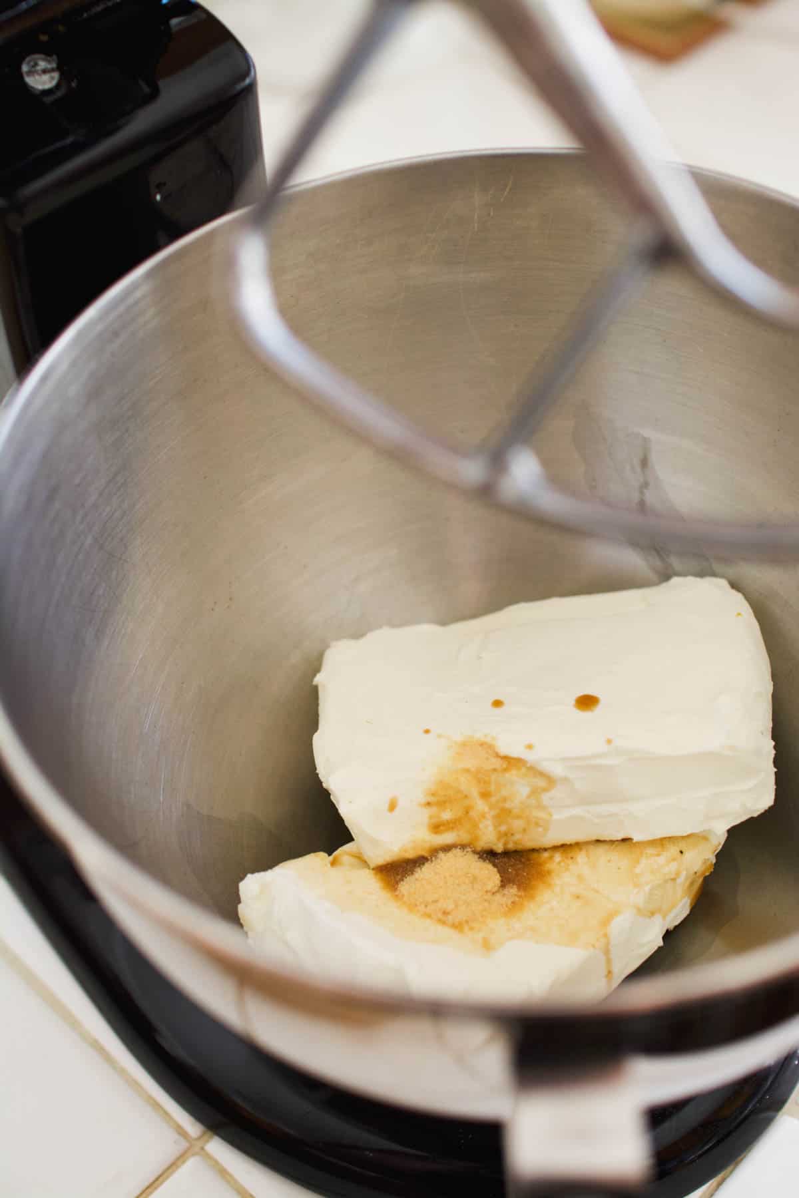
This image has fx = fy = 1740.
**Question:** How long do you think the cream cheese block at [479, 916] is? In millimeters, please.
**Answer:** 104 mm

**Question:** Longest side of the brown sugar pile at [457, 889] — how long? In millimeters, please.
**Answer:** 29 mm

**Question:** What's the distance to the cream cheese block at [479, 916] from the camera position? In millimeters, please.
**Answer:** 404 mm

**Question:** How far back from the lens is the brown sugar pile at [457, 889]? In millimeters, please.
**Answer:** 412 mm

